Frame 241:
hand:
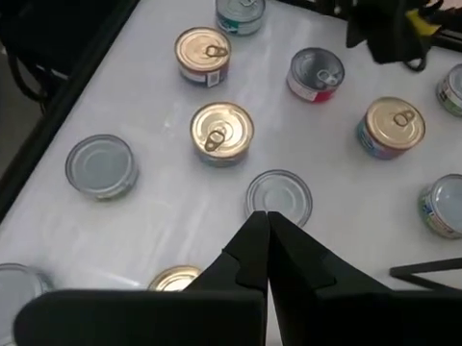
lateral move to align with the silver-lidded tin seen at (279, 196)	right by 4.4 cm
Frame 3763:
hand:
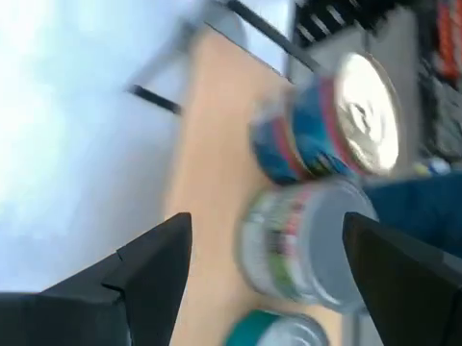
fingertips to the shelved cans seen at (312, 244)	7.6 cm
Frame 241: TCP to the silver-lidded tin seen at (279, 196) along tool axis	27.1 cm
